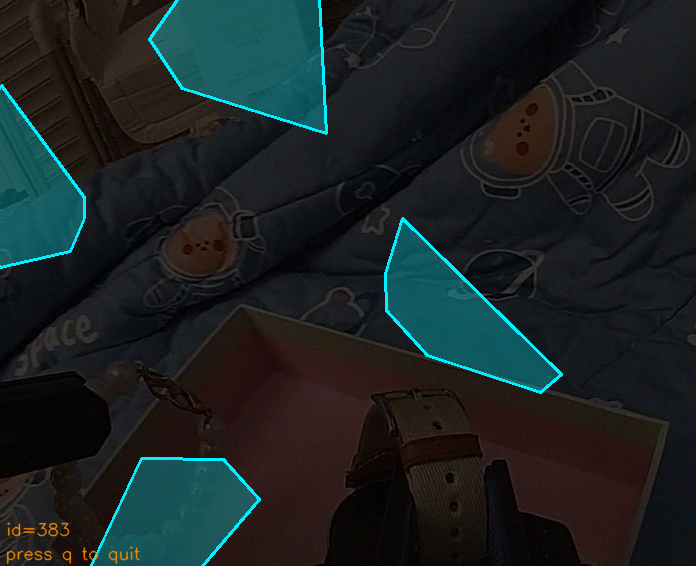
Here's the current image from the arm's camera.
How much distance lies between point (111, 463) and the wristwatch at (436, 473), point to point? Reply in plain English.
roughly 16.5 cm
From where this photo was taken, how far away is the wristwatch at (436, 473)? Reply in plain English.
The depth is 10.4 cm.
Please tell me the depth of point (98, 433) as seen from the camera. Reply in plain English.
The depth is 12.6 cm.
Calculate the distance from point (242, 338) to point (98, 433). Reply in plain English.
roughly 14.3 cm
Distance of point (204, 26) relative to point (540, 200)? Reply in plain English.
Somewhere around 41.0 cm.
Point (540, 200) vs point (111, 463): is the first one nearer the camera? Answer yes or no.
No.
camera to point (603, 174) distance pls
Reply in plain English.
About 24.0 cm.
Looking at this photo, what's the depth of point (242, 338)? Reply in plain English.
About 26.8 cm from the camera.
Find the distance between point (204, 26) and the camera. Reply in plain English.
50.1 cm from the camera.
